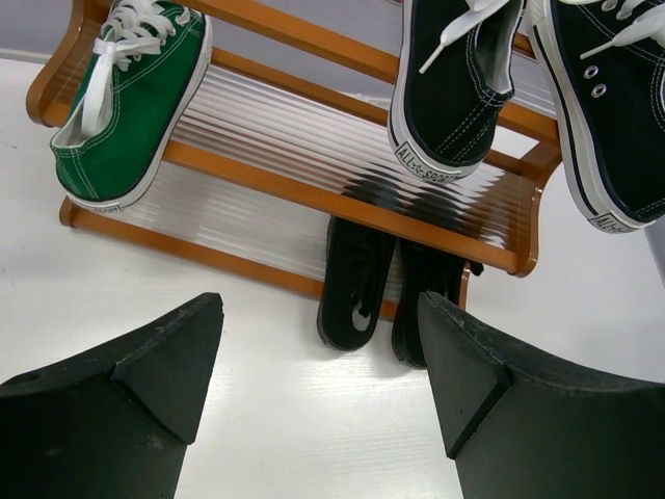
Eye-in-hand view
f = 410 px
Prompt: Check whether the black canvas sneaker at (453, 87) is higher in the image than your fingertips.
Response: Yes

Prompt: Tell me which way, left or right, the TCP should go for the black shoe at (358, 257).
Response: Right

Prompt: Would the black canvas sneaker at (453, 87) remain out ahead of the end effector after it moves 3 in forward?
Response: Yes

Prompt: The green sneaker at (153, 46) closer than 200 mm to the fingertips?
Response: No

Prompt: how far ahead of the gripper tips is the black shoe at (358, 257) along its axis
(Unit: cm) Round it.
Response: 20 cm

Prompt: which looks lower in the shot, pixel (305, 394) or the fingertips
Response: Pixel (305, 394)

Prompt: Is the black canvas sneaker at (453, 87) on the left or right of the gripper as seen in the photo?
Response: Right

